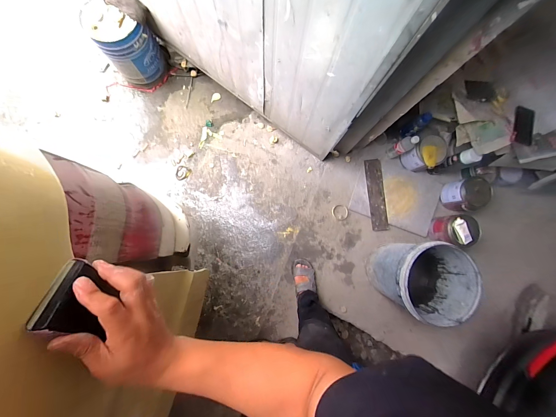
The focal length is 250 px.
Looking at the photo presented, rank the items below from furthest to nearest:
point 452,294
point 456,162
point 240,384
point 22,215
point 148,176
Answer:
point 148,176 → point 456,162 → point 452,294 → point 240,384 → point 22,215

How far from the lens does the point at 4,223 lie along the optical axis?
22.1 cm

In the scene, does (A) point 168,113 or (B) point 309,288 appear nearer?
(B) point 309,288

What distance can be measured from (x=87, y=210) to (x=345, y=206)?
1.17 metres

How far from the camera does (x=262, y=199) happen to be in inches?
53.05

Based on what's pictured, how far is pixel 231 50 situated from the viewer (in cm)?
103.4

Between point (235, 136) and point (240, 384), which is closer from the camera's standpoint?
point (240, 384)

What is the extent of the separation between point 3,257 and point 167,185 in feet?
4.18

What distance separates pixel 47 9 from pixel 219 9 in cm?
173.7

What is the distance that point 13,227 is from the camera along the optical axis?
0.23 meters

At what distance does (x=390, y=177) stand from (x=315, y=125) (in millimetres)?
586

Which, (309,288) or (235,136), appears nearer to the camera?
(309,288)

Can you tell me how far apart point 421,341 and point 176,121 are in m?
1.88

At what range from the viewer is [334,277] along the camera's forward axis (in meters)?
1.31

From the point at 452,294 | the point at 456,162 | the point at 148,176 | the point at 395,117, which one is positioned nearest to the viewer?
the point at 395,117

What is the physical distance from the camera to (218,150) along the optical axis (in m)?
1.44

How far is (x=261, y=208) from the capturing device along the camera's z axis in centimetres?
133.6

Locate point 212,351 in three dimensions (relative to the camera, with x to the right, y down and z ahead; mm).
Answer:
(-82, 181, 313)

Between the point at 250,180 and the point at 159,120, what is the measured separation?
669 mm

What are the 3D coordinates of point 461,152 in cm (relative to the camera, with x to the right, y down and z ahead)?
(86.7, -26.2, 116.8)

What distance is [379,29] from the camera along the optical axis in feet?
1.82

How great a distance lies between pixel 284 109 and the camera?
1155mm

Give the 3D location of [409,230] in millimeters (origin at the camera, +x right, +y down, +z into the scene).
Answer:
(734, 126, 1383)
